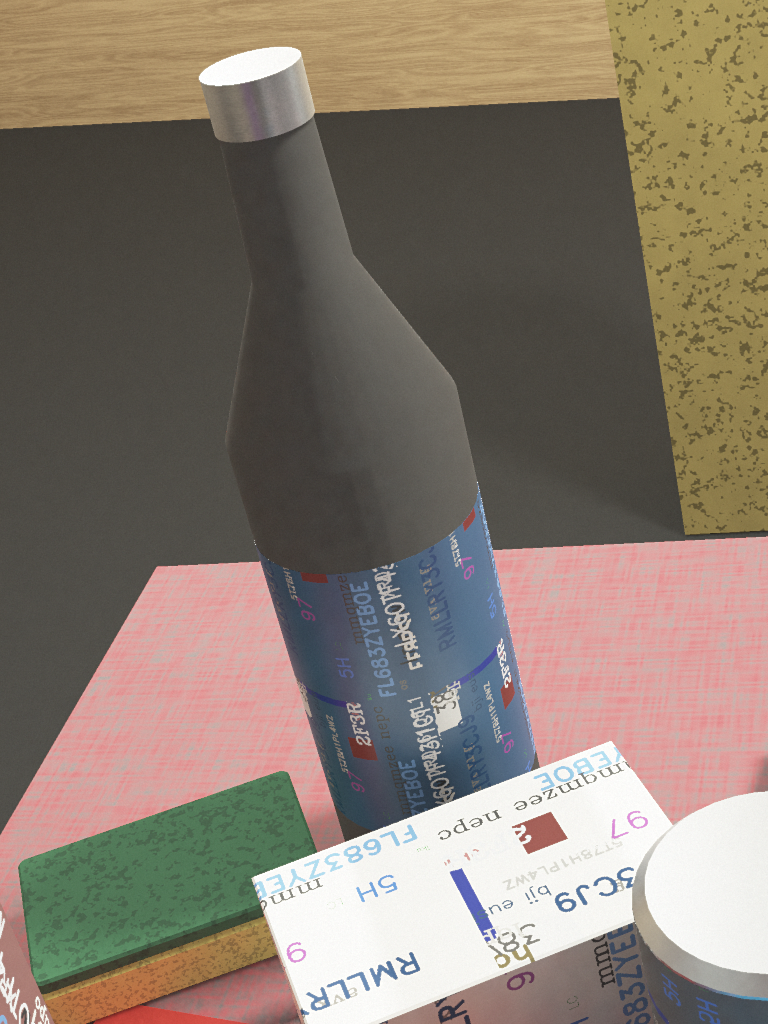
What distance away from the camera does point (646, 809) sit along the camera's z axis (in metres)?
0.551

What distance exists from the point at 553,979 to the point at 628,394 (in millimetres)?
2180

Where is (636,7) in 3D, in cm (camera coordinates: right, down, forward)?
(27.7, -55.4, 192.5)

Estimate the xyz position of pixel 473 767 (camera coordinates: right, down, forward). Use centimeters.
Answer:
(3.0, 8.6, 59.2)

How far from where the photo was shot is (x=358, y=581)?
54.7 centimetres

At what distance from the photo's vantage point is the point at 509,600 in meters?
0.780

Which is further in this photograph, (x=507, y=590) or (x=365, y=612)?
(x=507, y=590)

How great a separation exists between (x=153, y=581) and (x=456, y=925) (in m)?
0.371

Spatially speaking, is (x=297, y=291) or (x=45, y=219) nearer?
(x=297, y=291)

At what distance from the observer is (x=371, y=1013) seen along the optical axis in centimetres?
50.4

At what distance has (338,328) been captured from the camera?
52.2 centimetres

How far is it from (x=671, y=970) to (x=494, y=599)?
0.170m

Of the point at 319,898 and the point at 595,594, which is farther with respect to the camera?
the point at 595,594

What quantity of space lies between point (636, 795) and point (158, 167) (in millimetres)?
3635

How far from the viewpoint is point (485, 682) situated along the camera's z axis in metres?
0.583

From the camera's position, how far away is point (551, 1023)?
522mm

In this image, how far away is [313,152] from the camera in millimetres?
507

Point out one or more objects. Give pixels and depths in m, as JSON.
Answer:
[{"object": "bottle", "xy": [358, 485], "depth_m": 0.529}]
